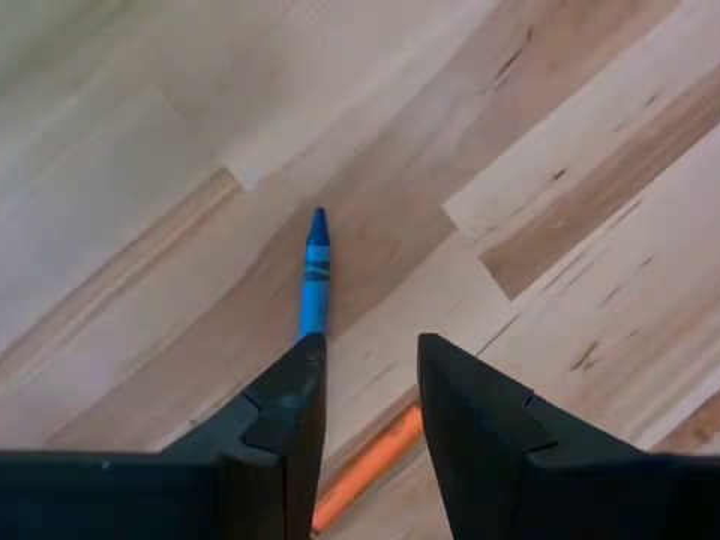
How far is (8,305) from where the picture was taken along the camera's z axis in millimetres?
143

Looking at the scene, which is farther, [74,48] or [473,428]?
[74,48]

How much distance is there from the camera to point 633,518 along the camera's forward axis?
0.043 metres

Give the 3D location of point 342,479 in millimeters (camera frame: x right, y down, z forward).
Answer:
(-6, 75, 173)

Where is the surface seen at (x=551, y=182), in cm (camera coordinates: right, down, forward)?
(6.7, -3.1, 17.4)

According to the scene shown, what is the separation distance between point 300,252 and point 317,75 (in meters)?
0.056

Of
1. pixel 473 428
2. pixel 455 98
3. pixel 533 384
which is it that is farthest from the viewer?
pixel 533 384

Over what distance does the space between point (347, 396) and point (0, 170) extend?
13.0cm

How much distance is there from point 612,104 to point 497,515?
157 mm

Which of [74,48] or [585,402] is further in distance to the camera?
[585,402]

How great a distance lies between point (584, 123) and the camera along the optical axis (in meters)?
0.174

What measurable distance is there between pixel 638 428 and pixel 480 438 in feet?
0.521

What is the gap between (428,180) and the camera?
0.541 feet

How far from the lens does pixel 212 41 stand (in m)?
0.145

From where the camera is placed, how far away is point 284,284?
160 millimetres

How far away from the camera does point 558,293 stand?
0.593 ft

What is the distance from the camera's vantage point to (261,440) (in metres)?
0.060

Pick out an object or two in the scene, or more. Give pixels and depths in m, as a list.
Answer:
- orange crayon [366,465]: 0.174 m
- blue crayon [317,278]: 0.159 m
